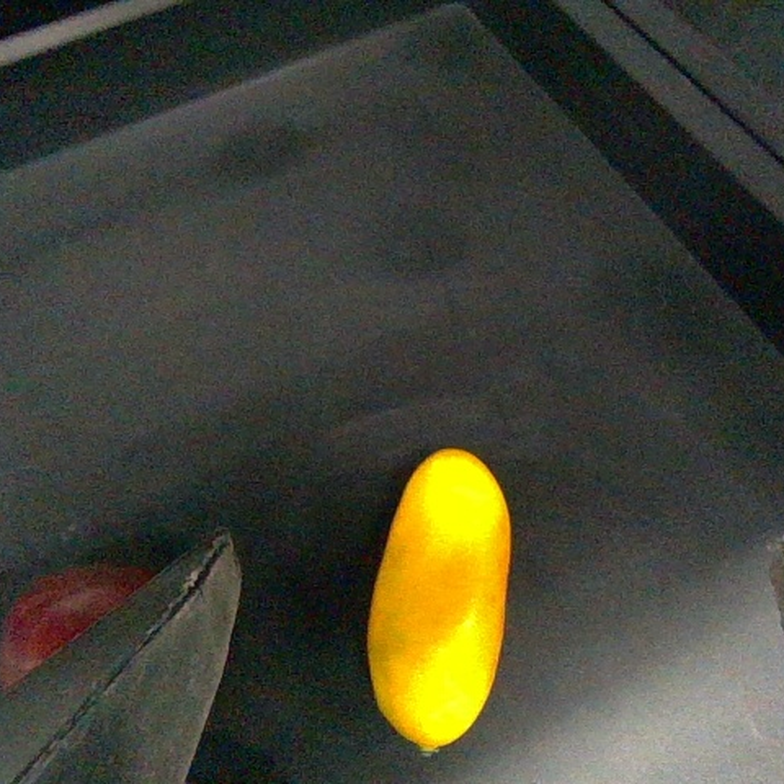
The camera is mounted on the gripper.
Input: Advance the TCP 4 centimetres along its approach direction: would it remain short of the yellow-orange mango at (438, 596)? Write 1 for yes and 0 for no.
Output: 1
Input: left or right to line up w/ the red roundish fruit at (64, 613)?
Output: left
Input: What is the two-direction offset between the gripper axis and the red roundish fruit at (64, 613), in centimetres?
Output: left: 16.0 centimetres; down: 13.6 centimetres
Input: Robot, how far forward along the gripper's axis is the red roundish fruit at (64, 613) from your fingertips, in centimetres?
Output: 10.6 centimetres
